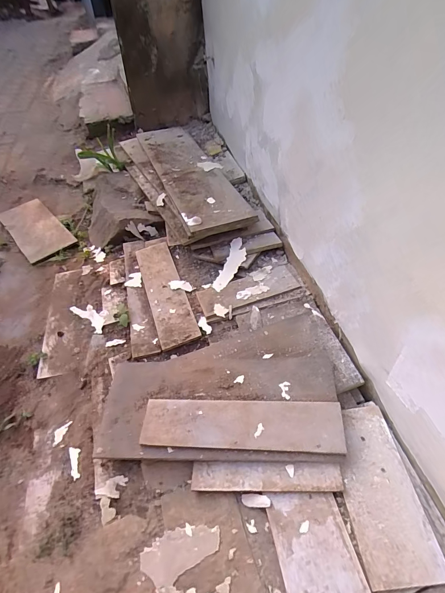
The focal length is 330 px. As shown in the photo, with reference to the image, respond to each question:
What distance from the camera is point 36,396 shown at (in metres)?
0.597

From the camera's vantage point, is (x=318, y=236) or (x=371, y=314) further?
(x=318, y=236)

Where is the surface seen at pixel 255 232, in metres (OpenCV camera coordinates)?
(0.075, -0.147, 0.751)

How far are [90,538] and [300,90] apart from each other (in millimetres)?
702

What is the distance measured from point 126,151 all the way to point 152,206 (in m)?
0.385

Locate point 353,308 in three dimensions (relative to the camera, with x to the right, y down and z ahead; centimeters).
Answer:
(19.6, 1.7, 49.0)

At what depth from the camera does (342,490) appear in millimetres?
411

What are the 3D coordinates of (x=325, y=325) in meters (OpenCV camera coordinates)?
(0.176, 0.049, 0.563)

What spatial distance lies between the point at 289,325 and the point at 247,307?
0.090 metres

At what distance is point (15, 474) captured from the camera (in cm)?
50.8

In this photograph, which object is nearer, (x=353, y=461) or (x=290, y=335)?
(x=353, y=461)

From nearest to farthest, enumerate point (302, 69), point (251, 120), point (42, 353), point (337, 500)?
point (337, 500) < point (302, 69) < point (42, 353) < point (251, 120)

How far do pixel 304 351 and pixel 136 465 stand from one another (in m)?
0.310

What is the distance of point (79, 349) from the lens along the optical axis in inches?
25.39

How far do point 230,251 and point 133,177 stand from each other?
0.467 metres

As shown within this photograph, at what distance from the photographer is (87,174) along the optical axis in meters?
1.109

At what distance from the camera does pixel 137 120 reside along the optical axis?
1.190 metres

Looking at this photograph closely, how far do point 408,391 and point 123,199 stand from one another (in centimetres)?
83.1

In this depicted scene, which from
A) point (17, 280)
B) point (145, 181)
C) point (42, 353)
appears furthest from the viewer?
point (145, 181)

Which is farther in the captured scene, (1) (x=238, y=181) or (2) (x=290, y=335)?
(1) (x=238, y=181)

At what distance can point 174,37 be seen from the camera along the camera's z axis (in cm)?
89.3

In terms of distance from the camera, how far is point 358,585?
0.351 meters

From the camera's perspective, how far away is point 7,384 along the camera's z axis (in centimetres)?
62.1
